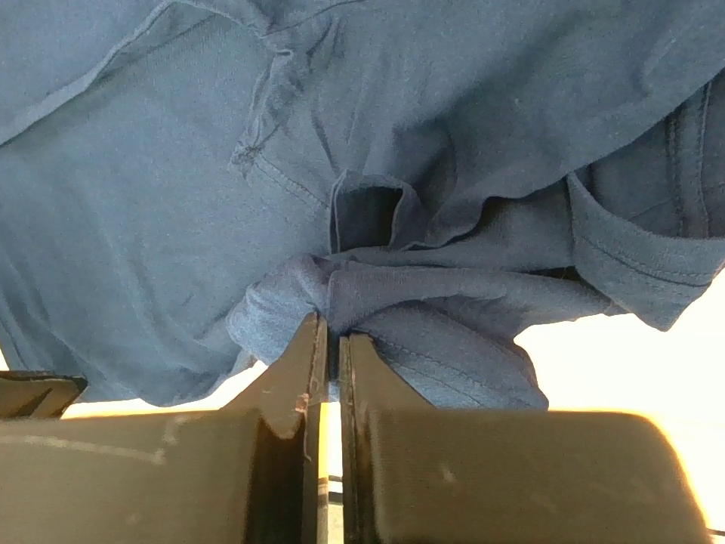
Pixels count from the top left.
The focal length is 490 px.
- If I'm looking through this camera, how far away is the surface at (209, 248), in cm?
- About 30.2 cm from the camera.
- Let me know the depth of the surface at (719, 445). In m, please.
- Somewhere near 0.241 m.
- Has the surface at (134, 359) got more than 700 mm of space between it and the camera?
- no
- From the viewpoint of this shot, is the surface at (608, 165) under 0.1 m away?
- no
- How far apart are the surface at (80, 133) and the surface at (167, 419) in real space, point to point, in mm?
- They're about 338 mm apart.
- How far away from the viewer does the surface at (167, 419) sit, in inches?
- I'd say 1.3 in.
